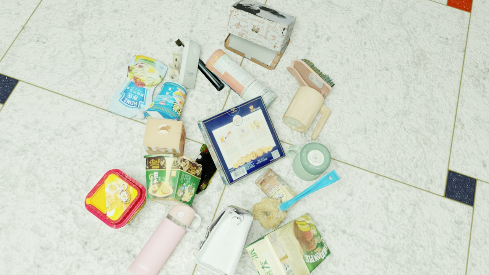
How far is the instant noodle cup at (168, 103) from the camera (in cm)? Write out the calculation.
Edges: (144, 112), (181, 111)
Actual size parallel to the image plane ≈ 10.3 cm
Apparent size = sqrt((181 - 144)^2 + (112 - 111)^2) = 37 px
Focal length ≈ 350 px
Distance from the camera = focal length * actual size / apparent size = 350 * 10.3 / 37 = 97.4 cm
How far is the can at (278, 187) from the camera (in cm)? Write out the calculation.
Edges: (262, 173), (289, 200)
Actual size parallel to the image plane ≈ 9.9 cm
Apparent size = sqrt((289 - 262)^2 + (200 - 173)^2) = 38 px
Distance from the camera = focal length * actual size / apparent size = 350 * 9.9 / 38 = 91.2 cm
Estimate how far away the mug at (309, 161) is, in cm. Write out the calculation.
Edges: (289, 154), (330, 154)
Actual size parallel to the image plane ≈ 10.9 cm
Apparent size = 330 - 289 = 41 px
Distance from the camera = focal length * actual size / apparent size = 350 * 10.9 / 41 = 93.0 cm
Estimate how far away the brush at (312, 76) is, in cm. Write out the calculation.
Edges: (287, 66), (329, 93)
Actual size parallel to the image plane ≈ 14.6 cm
Apparent size = sqrt((329 - 287)^2 + (93 - 66)^2) = 50 px
Distance from the camera = focal length * actual size / apparent size = 350 * 14.6 / 50 = 102.2 cm
